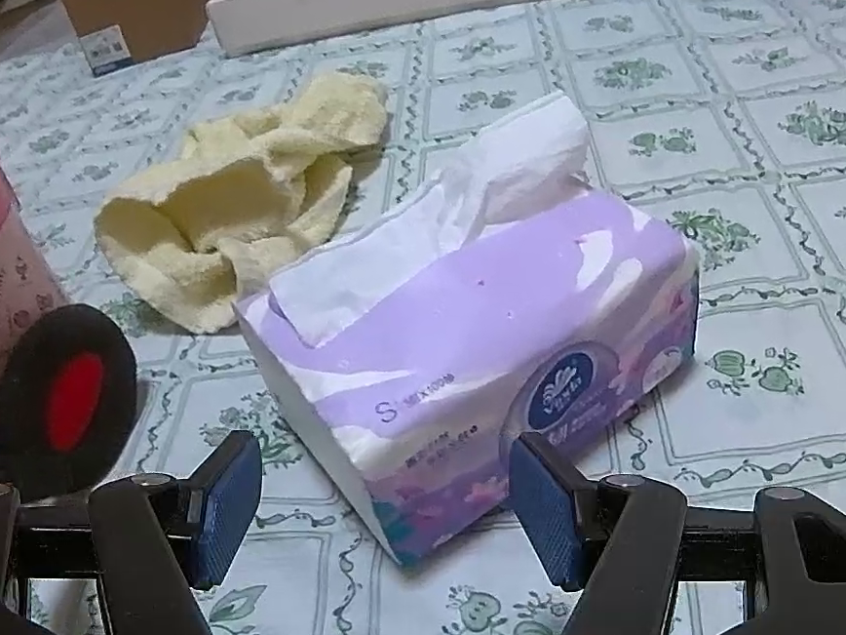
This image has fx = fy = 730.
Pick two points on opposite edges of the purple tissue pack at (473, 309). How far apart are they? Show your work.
True span ≈ 10.7 cm
Edge pixels: (399, 204), (572, 449)
Span in the image = √((572 - 399)² + (449 - 204)²) = 300 px
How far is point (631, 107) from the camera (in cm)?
41.9
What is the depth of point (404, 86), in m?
0.52
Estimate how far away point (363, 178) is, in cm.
43.6
